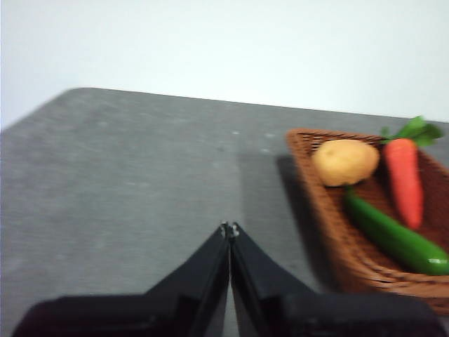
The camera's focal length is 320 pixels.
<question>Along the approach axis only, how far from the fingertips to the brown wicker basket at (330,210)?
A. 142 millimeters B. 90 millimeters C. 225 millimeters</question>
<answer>A.</answer>
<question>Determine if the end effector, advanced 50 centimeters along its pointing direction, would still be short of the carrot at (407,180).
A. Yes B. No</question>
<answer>B.</answer>
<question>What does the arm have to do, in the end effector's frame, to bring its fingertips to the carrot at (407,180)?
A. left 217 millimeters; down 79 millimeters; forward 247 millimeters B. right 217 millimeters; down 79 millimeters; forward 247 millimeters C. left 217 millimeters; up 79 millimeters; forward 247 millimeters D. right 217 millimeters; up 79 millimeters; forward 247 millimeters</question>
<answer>B.</answer>
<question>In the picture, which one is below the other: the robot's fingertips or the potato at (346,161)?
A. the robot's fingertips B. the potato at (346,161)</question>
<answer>A.</answer>
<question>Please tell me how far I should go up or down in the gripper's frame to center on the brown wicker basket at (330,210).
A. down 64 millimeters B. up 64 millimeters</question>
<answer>A.</answer>
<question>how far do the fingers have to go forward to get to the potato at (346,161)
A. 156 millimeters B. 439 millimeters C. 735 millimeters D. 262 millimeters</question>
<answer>D.</answer>
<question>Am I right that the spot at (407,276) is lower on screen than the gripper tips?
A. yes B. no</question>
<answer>A.</answer>
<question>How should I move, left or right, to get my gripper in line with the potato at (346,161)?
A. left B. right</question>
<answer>B.</answer>
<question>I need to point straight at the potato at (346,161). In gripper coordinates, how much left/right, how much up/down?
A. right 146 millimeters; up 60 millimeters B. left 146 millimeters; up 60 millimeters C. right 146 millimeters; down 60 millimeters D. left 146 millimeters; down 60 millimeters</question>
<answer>C.</answer>
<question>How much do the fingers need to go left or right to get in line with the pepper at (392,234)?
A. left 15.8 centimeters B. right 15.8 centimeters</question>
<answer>B.</answer>
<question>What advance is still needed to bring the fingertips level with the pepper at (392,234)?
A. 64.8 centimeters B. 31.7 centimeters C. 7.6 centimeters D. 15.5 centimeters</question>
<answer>D.</answer>
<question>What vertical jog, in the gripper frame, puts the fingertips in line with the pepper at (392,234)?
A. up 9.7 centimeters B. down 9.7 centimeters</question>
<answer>B.</answer>
